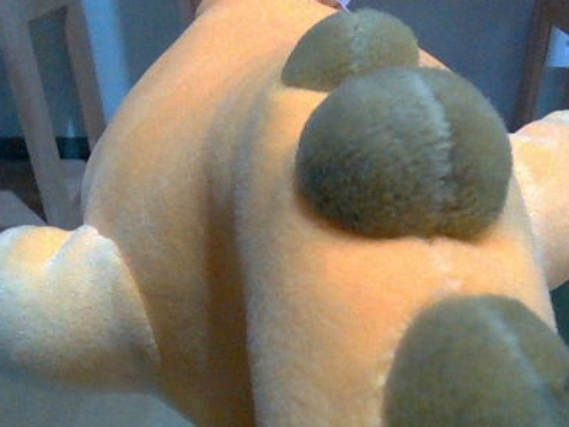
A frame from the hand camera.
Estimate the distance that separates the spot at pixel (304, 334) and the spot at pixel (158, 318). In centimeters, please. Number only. 7.2
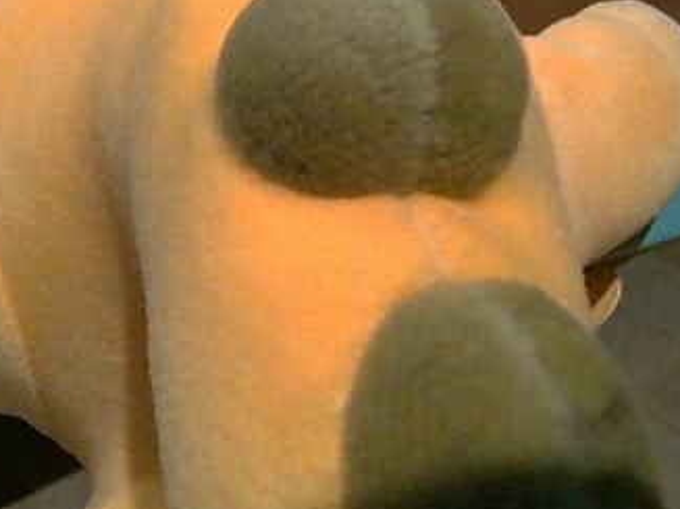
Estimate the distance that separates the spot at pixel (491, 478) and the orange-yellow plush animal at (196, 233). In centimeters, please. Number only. 2.9
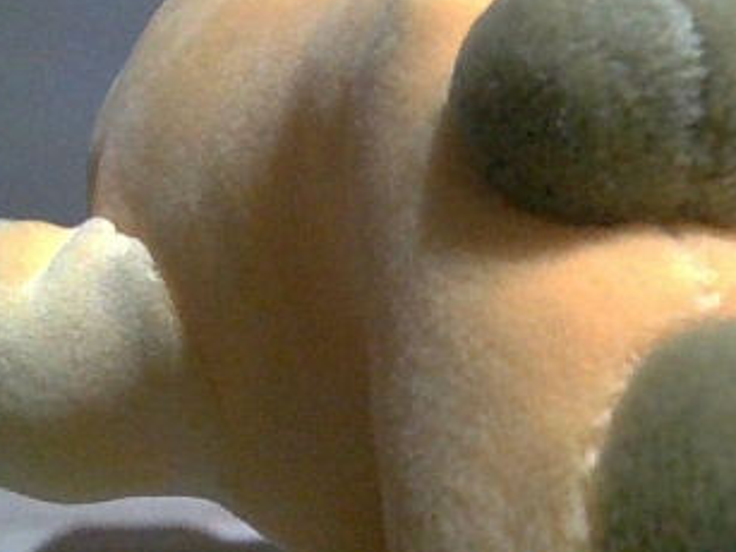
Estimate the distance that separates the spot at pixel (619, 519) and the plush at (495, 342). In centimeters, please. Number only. 1.3
